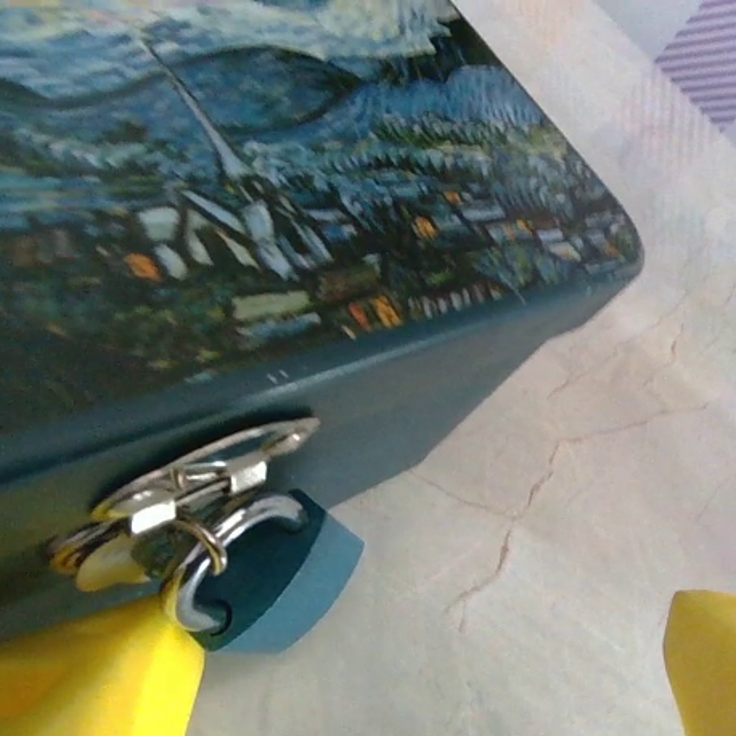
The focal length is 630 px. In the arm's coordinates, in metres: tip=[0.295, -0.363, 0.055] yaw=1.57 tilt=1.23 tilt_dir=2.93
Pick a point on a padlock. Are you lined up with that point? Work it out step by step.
Padlock: at (280, 584)
Spot straight below the gripper: (335, 688)
Error right in the image ≈ -0.022 m
Error up in the image ≈ 0.004 m
Image right, in the arm's axes = (cos(yaw), sin(yaw)) = (cos(1.57), sin(1.57)) = (0.001, 1.000)
Image up, in the arm's axes = (-sin(yaw), cos(yaw)) = (-1.000, 0.001)
Move = error right × image right + error up × image up = -0.022 × (0.001, 1.000) + 0.004 × (-1.000, 0.001) = (-0.004, -0.022) m
Target = tip + move = (0.295, -0.363) + (-0.004, -0.022) = (0.291, -0.385) m
Length of the move = √((-0.004)² + (-0.022)²) = 0.022 m
Lined up (within 0.02 m)? 0.022 ≥ 0.02, so no
